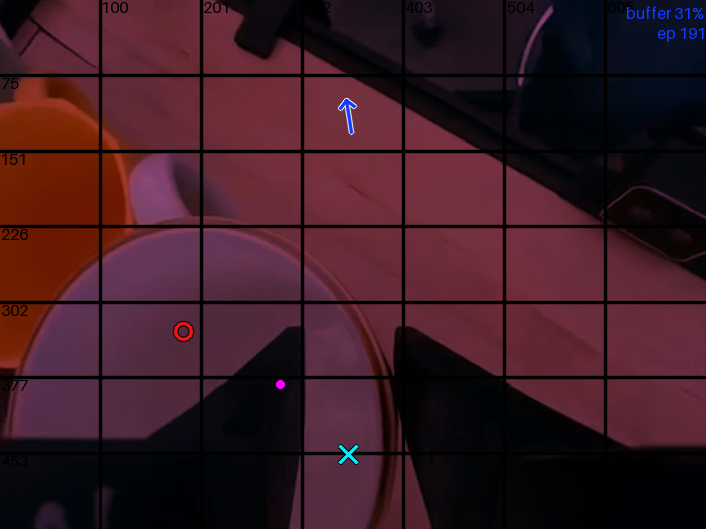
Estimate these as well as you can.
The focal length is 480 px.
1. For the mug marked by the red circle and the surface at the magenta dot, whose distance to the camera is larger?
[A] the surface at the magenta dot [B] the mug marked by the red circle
B
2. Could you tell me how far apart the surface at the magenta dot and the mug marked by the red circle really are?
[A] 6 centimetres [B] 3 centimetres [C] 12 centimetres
A
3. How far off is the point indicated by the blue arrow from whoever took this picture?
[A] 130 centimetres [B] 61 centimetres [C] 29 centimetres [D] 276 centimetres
C
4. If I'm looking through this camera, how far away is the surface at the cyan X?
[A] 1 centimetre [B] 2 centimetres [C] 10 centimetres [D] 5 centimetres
C
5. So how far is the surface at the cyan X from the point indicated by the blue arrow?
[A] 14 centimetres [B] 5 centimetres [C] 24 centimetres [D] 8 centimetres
C
